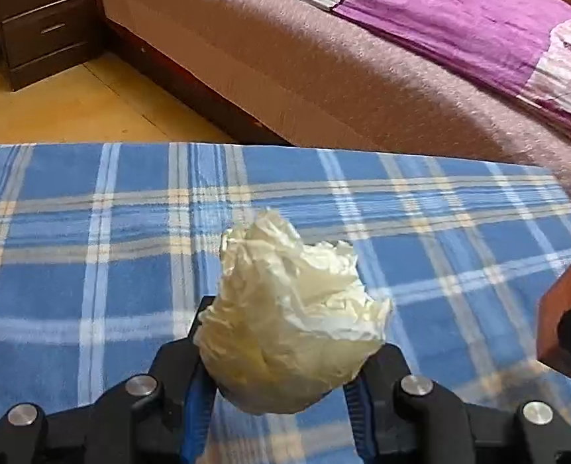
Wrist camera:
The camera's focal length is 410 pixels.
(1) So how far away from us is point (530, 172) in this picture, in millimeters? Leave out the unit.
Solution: 330
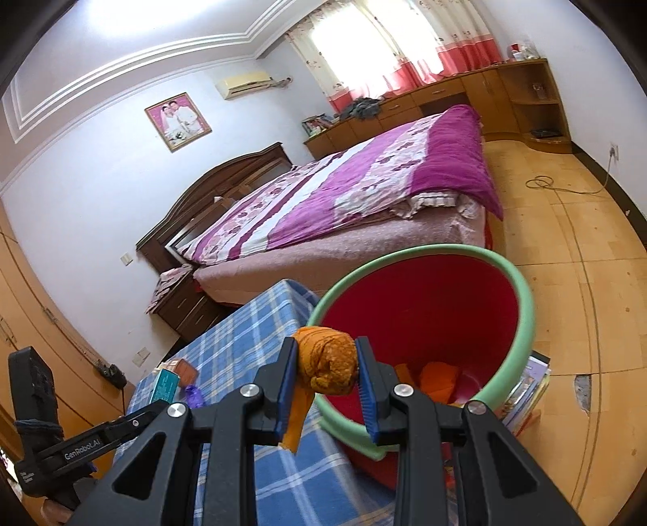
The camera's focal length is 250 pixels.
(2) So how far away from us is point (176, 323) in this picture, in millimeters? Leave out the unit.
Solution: 1626
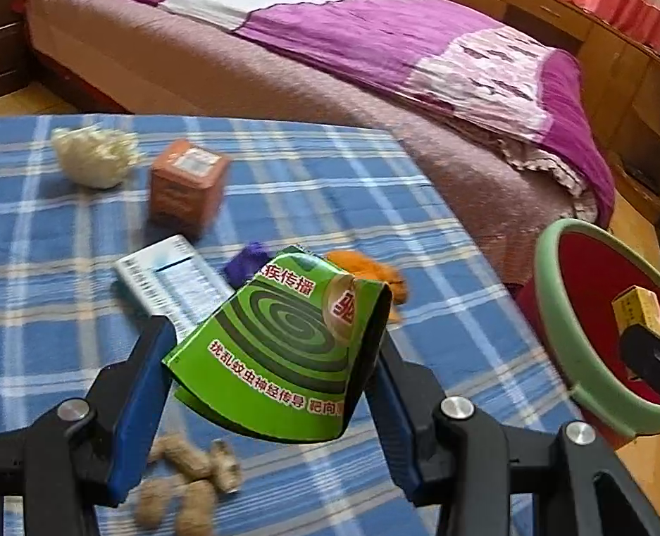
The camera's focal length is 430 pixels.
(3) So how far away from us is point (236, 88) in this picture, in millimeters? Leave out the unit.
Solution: 864
